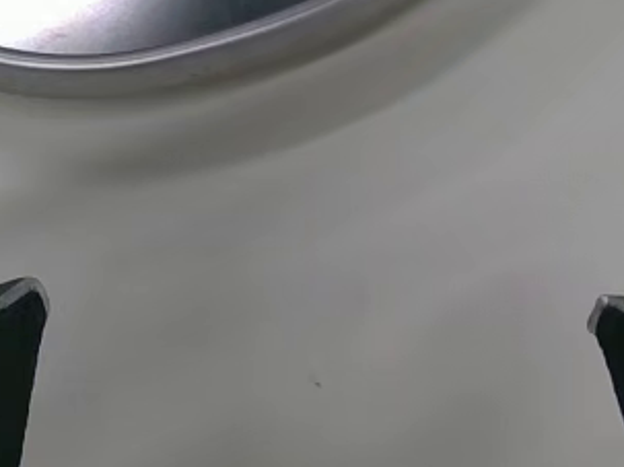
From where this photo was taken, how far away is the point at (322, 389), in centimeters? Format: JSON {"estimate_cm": 13.8}
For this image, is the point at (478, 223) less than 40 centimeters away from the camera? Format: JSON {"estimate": true}
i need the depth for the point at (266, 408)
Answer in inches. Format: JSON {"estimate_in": 5.3}
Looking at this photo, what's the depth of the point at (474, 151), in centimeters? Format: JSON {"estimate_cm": 15.4}
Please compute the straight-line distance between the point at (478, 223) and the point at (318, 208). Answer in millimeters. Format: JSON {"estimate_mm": 30}
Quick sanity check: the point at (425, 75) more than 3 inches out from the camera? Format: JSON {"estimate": true}
